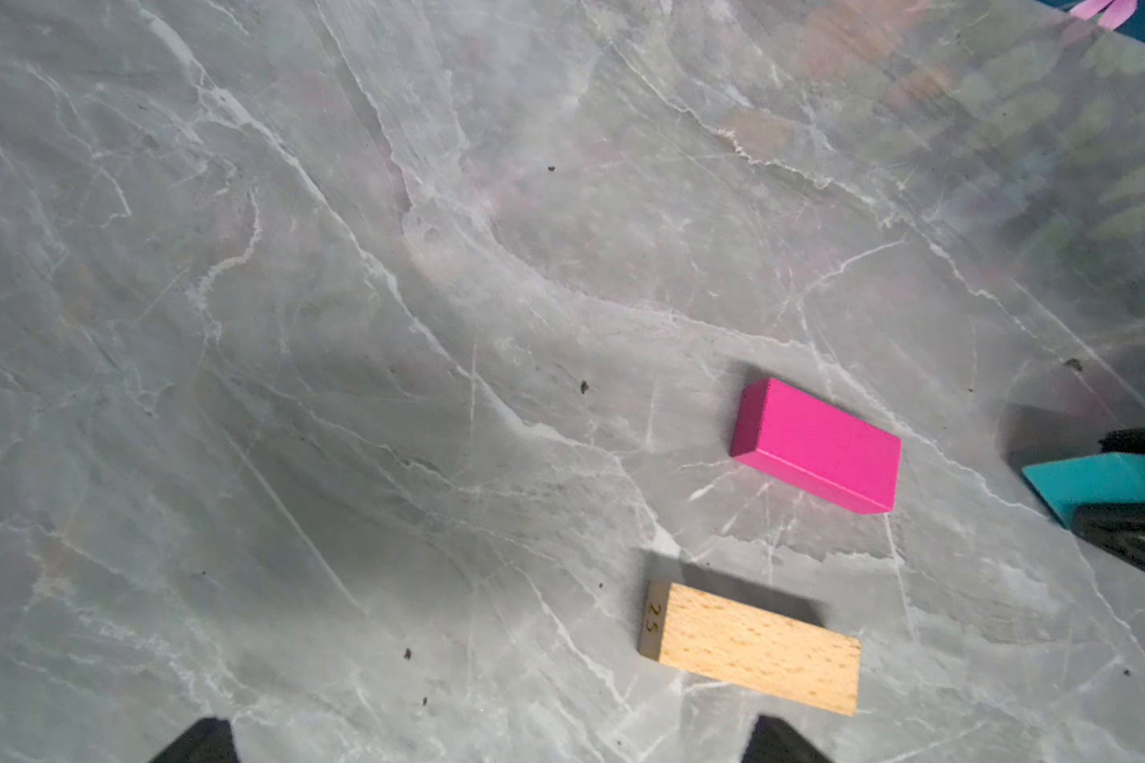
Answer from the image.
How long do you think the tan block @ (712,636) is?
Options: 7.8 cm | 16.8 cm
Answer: 7.8 cm
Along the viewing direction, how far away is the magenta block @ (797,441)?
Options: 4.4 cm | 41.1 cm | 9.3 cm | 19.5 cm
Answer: 19.5 cm
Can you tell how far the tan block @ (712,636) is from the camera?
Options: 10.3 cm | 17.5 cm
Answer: 17.5 cm
